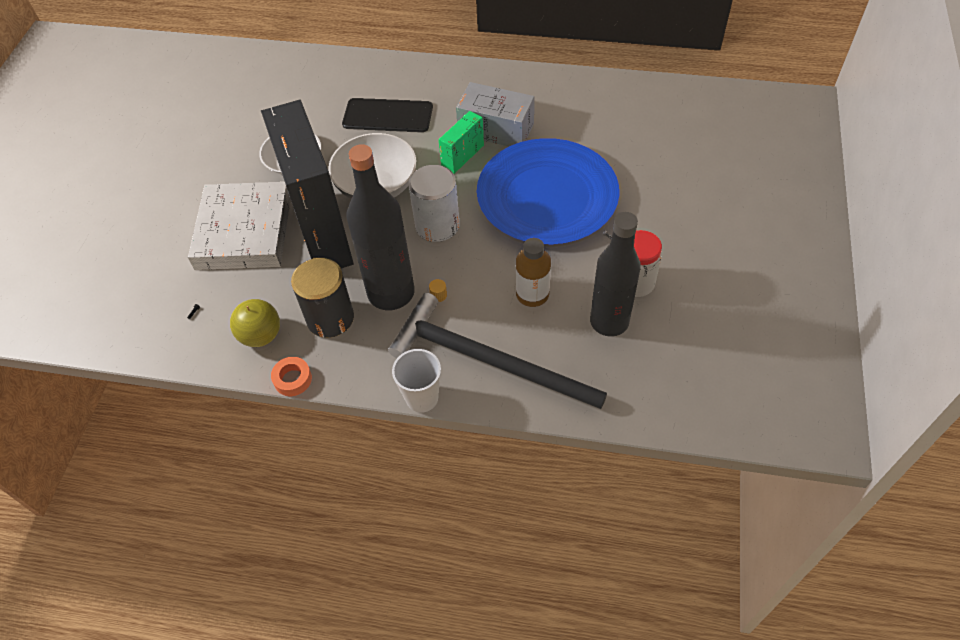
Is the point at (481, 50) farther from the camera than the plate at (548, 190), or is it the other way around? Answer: the point at (481, 50)
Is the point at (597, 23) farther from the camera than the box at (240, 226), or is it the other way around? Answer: the point at (597, 23)
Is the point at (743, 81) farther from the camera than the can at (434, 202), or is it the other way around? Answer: the point at (743, 81)
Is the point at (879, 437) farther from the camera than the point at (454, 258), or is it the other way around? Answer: the point at (454, 258)
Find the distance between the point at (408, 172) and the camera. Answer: 1.42 m
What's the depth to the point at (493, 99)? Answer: 1.45 m
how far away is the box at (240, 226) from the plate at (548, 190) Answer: 0.51 m
